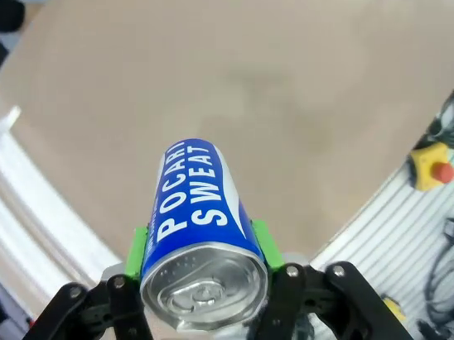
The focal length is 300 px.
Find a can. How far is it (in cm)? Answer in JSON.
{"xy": [204, 275], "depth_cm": 10.9}
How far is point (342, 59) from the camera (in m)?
0.371
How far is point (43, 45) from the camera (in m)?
0.430
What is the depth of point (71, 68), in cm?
42.7
